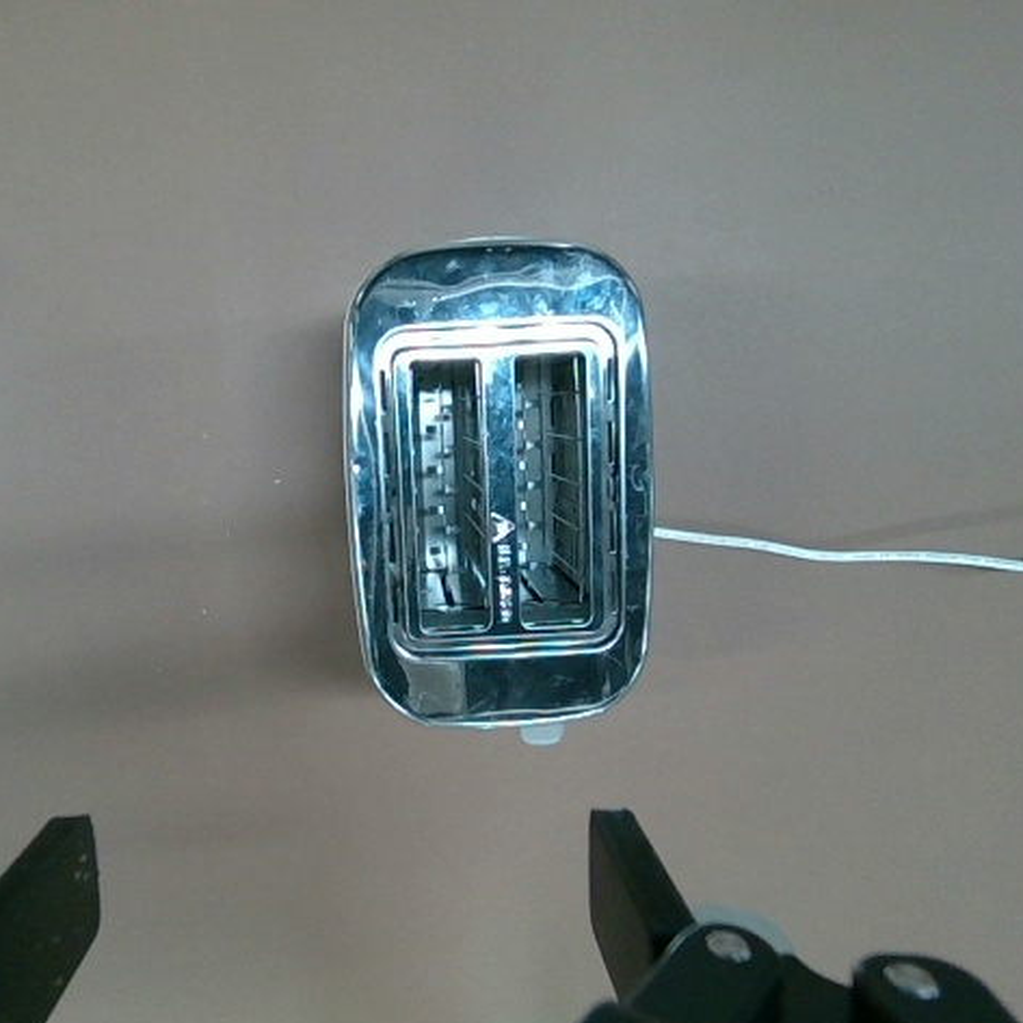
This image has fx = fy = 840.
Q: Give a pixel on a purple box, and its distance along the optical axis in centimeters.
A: no purple box visible
